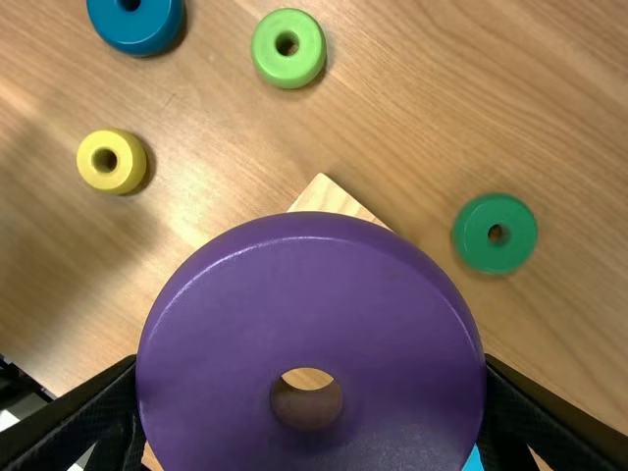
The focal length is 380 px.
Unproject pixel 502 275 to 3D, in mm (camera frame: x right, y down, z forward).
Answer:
(148, 29, 288)

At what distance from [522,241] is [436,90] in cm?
12.5

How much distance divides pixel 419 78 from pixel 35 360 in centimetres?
38.0

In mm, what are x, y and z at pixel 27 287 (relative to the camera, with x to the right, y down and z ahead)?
(-229, 41, 308)

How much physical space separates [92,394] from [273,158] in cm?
23.8

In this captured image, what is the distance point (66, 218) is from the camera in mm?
301

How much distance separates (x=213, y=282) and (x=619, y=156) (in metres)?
0.326

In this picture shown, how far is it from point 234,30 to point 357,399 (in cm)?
28.4

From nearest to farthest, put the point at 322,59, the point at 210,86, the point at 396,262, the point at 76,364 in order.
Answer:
the point at 396,262, the point at 322,59, the point at 210,86, the point at 76,364

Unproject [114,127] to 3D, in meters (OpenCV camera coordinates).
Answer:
(-0.150, -0.085, 0.293)

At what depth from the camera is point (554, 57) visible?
272mm

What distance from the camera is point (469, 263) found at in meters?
0.274

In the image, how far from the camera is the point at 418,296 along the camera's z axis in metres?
0.073

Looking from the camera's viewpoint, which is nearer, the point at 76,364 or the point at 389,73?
the point at 389,73

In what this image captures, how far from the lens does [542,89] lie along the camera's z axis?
274mm

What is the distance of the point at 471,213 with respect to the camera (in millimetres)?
266

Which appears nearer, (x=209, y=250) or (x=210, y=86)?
(x=209, y=250)

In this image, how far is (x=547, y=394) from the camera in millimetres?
69

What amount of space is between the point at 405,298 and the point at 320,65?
0.772ft

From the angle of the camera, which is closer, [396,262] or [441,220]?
[396,262]

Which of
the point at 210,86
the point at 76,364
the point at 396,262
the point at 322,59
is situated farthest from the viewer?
the point at 76,364

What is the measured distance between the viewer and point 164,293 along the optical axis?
3.07 inches

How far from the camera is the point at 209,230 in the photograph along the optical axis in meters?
0.296
